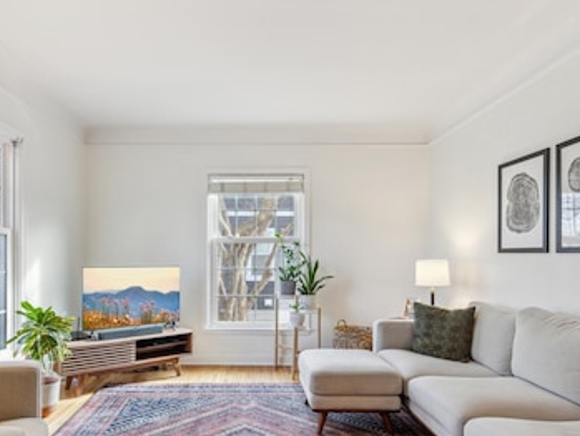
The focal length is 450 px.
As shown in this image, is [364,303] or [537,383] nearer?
[537,383]

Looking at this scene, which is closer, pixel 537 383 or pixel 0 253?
pixel 537 383

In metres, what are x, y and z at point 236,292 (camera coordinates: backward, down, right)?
(-4.77, 0.82, -0.60)

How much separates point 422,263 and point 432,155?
4.66ft

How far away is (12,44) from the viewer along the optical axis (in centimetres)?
279

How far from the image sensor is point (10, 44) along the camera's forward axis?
9.14 feet

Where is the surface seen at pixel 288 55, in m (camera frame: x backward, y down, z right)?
(-3.14, -1.07, -0.03)

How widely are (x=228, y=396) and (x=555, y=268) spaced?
97.6 inches

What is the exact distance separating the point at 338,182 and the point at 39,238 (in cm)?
295

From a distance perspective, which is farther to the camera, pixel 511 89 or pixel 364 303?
pixel 364 303

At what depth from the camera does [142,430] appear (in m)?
2.76

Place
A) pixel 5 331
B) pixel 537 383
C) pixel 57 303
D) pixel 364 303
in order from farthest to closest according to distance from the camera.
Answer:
pixel 364 303 → pixel 57 303 → pixel 5 331 → pixel 537 383

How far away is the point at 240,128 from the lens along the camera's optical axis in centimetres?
476

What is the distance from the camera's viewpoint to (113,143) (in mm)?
4668

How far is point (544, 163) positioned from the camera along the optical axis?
10.1 feet

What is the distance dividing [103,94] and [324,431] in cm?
312

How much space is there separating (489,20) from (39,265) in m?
3.60

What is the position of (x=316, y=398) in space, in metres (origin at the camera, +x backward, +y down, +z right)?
(-2.78, 1.16, 0.16)

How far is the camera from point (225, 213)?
4.82 metres

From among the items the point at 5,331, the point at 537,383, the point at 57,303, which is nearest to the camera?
the point at 537,383

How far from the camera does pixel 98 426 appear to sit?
2797 mm

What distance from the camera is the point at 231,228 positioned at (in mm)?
4821

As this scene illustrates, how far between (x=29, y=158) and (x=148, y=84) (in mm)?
1116
